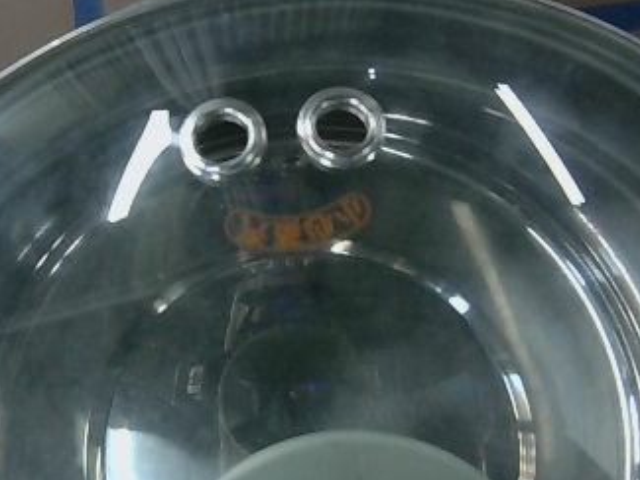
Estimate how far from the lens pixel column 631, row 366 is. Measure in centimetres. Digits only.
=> 24.3
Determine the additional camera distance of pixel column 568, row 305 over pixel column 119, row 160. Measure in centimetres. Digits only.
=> 3.8
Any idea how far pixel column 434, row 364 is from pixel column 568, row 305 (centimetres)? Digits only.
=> 4.1
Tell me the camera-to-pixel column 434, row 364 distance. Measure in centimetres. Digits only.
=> 26.7
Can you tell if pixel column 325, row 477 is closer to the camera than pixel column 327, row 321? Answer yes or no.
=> yes
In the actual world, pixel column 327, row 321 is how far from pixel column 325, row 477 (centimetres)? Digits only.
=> 11.7
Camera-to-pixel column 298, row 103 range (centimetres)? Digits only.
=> 21.1
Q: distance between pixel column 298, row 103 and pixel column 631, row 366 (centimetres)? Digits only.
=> 11.2
